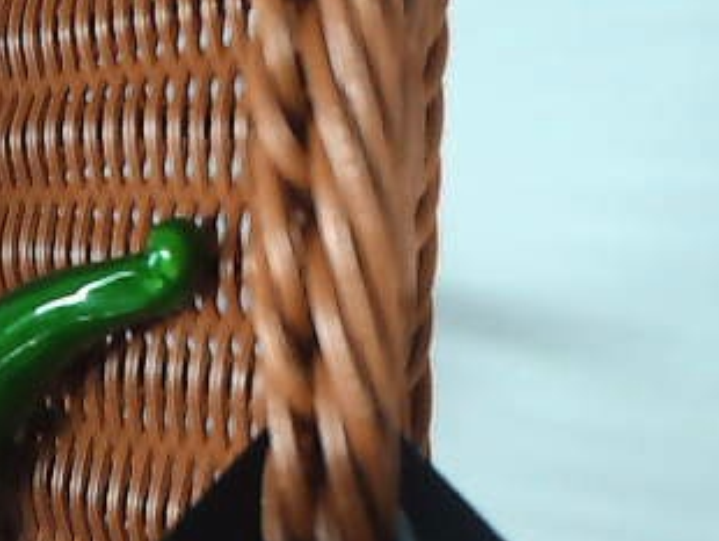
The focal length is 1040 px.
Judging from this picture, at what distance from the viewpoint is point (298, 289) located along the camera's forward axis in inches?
4.07

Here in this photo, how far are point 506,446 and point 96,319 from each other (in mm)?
139

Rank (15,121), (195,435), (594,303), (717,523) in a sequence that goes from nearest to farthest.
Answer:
(195,435)
(15,121)
(717,523)
(594,303)

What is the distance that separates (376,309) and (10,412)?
0.110m

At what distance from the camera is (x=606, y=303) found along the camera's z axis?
0.279 metres

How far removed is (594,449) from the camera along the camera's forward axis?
27.1 cm

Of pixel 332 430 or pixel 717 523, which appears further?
pixel 717 523

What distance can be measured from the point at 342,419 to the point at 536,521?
0.186 m

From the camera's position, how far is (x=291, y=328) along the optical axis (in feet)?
0.340

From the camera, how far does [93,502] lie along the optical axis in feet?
0.631

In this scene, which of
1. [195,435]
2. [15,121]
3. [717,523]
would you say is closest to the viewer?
[195,435]

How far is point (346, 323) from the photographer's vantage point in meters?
0.102

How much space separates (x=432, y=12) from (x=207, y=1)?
76mm

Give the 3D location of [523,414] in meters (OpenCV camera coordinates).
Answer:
(0.044, 0.039, 0.283)

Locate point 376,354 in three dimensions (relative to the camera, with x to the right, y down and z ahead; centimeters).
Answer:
(0.2, 0.8, 10.2)

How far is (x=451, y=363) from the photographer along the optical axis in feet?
0.975

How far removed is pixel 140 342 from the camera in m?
0.187

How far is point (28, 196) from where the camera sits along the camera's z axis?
0.204 metres

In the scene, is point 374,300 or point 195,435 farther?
point 195,435

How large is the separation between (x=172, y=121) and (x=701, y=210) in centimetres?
15.2

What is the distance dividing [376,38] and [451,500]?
47 mm

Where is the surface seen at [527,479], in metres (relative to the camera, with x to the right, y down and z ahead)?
(0.044, 0.055, 0.278)

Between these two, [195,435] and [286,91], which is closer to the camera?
[286,91]
